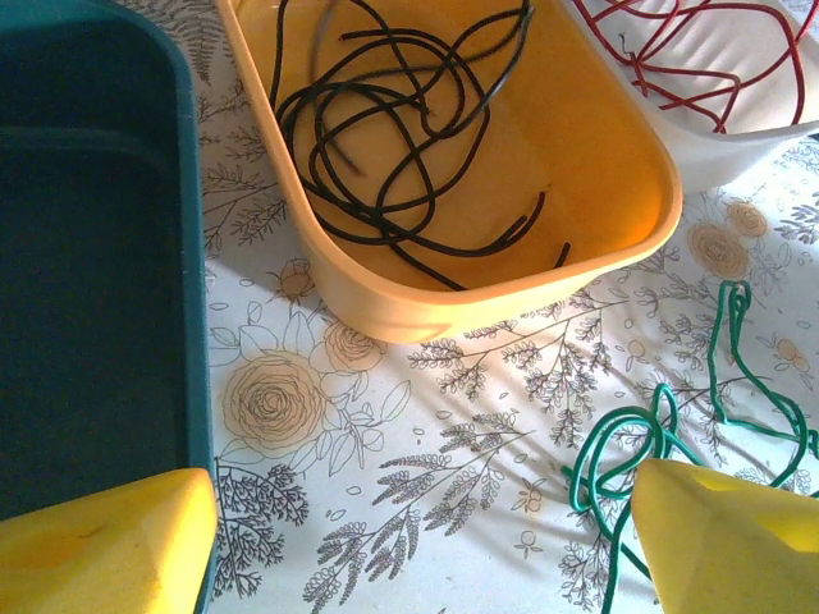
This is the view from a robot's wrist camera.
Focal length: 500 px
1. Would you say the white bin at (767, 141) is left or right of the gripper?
Right.
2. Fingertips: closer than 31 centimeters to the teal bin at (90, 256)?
Yes.
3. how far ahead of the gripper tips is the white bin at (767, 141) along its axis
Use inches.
7.1 inches.
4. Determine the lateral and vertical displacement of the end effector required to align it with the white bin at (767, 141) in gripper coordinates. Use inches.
Right: 6.6 inches, up: 1.6 inches.
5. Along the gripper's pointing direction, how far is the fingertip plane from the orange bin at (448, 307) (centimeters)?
7.6 centimeters.
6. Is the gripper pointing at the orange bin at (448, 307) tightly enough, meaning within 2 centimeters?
Yes.
